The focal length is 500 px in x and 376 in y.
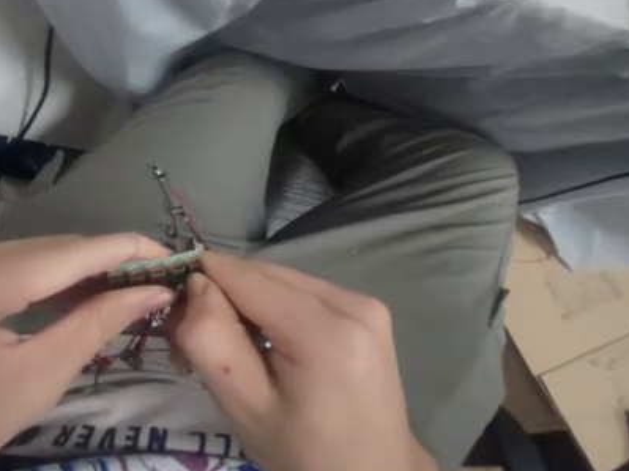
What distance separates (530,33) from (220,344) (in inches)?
12.28

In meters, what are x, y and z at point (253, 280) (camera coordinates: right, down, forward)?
(-0.026, 0.023, 0.217)

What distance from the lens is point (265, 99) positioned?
54.6 cm

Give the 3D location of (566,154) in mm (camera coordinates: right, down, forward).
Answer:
(330, -145, 713)

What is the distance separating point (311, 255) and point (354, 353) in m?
0.268

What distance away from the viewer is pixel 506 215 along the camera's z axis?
0.584 metres

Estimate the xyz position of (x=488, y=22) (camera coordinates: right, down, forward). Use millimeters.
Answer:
(118, -182, 314)

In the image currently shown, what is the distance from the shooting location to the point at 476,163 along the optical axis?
0.588m

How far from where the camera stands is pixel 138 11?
0.313m

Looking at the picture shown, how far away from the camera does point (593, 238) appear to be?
2.986 feet

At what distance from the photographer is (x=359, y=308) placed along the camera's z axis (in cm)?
22.0

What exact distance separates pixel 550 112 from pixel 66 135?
605mm

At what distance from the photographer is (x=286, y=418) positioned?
0.205 m

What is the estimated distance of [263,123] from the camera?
0.544 metres

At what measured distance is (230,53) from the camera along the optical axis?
0.537 m
